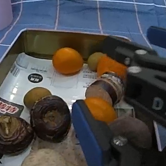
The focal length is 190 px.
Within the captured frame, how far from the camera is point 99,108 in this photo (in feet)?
0.55

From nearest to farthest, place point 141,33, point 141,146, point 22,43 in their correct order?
point 141,146 → point 22,43 → point 141,33

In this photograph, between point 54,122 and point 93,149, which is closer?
point 93,149

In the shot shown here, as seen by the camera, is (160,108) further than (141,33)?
No

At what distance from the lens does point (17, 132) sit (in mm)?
144

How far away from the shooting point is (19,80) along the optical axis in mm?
221

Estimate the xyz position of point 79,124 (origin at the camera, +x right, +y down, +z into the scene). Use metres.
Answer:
(-0.001, 0.023, 0.106)

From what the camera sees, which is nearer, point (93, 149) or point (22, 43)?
point (93, 149)

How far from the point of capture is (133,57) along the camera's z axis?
0.398 ft

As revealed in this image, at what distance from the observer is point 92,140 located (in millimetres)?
88

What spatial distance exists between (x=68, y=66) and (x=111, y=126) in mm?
116

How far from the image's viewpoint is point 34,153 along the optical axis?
0.412 feet

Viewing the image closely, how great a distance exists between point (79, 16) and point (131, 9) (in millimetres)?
121

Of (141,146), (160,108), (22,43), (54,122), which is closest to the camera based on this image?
(160,108)

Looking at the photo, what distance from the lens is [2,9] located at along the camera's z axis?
32.1 cm

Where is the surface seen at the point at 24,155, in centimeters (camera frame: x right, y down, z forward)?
(-4.6, 6.3, 15.1)

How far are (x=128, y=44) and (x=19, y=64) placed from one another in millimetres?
158

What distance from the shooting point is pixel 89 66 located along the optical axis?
25.1cm

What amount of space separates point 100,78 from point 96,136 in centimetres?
11.2

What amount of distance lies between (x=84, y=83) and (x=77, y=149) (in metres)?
0.09

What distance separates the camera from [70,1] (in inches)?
15.45

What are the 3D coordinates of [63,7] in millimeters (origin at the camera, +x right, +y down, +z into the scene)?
(-38, -163, 391)

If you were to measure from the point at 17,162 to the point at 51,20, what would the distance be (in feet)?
0.99
